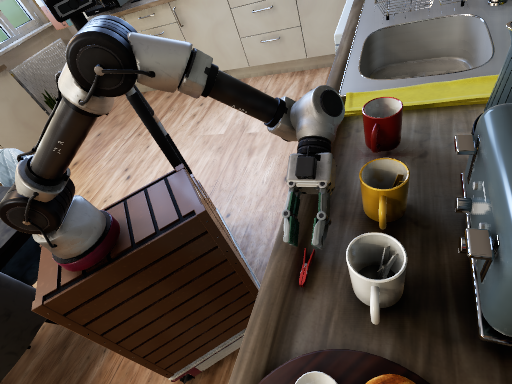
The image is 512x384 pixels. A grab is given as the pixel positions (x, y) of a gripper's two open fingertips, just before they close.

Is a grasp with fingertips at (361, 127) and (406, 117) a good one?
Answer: Yes

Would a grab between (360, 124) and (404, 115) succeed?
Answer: Yes

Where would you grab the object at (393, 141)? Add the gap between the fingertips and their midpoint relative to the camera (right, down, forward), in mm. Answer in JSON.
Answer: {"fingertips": [[362, 128], [405, 116]], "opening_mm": 90, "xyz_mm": [274, -149, 655]}

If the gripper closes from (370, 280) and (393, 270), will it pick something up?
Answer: No

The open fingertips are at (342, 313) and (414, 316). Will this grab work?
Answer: No

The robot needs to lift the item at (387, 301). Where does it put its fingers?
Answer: [[351, 285], [410, 262]]

